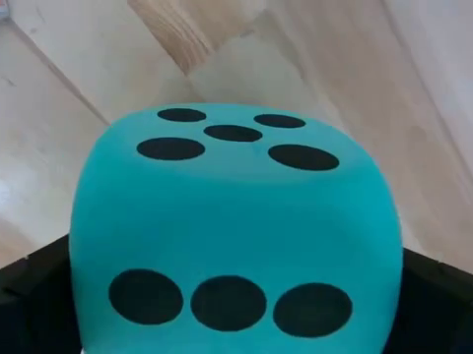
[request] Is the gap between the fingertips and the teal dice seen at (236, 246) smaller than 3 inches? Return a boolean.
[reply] true
